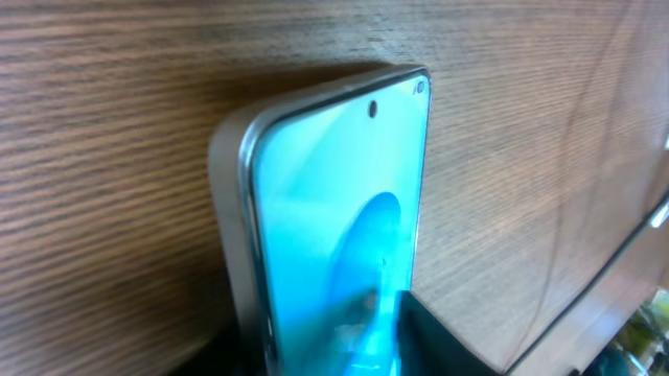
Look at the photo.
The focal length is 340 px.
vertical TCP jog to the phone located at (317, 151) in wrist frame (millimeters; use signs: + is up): 52
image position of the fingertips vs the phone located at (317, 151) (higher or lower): lower
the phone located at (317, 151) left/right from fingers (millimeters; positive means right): -2
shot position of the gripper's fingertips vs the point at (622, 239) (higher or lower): lower
